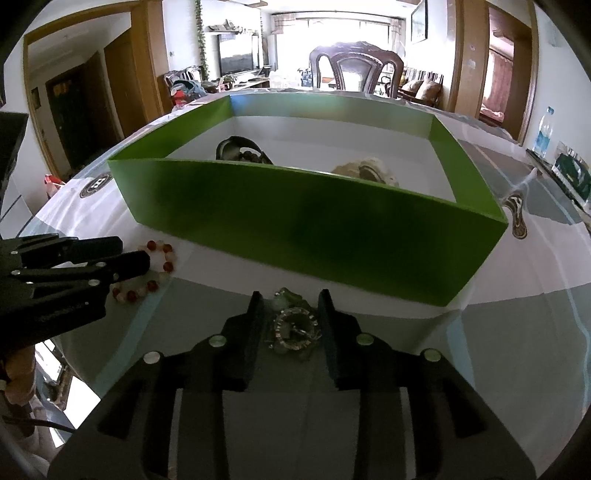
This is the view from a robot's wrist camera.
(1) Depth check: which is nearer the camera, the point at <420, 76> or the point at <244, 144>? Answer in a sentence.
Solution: Of the point at <420, 76> and the point at <244, 144>, nearest the camera position is the point at <244, 144>.
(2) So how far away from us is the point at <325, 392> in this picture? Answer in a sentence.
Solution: The distance between the lens and the point at <325, 392> is 0.094 metres.
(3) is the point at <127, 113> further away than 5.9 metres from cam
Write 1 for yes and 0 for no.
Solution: 0
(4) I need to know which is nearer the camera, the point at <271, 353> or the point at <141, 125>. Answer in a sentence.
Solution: Between the point at <271, 353> and the point at <141, 125>, the one that comes first in depth is the point at <271, 353>.
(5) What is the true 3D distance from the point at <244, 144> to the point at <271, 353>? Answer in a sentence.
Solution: Measured in 3D, the distance from the point at <244, 144> to the point at <271, 353> is 0.207 metres.
